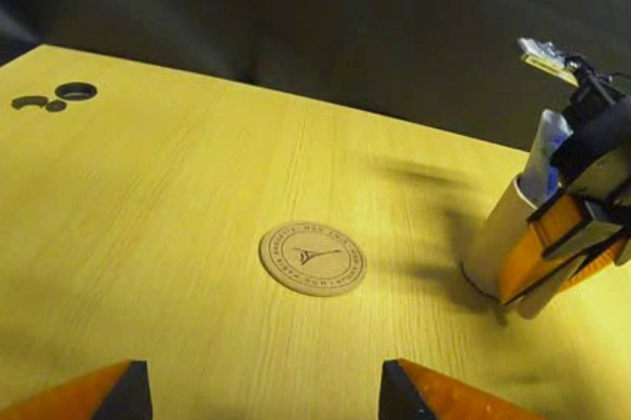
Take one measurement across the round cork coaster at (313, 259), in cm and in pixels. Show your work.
True size ≈ 8.8 cm
Edge pixels: (259, 259), (365, 259)
Apparent size = 365 - 259 = 106 px
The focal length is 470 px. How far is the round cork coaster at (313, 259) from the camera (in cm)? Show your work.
Depth = focal length * true size / apparent size = 470 * 8.8 / 106 = 39.0 cm
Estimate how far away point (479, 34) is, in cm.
54.1
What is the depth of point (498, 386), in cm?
27.5
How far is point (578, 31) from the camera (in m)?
0.512
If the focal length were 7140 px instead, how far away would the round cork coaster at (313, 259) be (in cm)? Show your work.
Depth = focal length * true size / apparent size = 7140 * 8.8 / 106 = 592.8 cm
